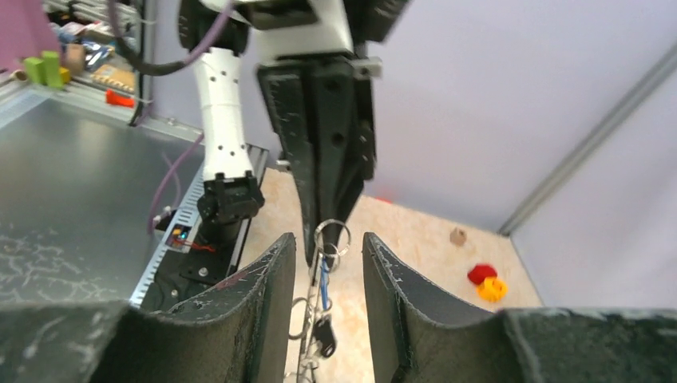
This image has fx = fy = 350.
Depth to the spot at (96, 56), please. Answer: 85.6 cm
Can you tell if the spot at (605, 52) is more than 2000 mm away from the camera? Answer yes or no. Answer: no
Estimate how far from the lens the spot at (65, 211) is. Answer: 54.7 cm
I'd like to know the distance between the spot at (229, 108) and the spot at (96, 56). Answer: 60.8 cm
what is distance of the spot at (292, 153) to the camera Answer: 21.9 cm
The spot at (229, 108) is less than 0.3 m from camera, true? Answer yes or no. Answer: no
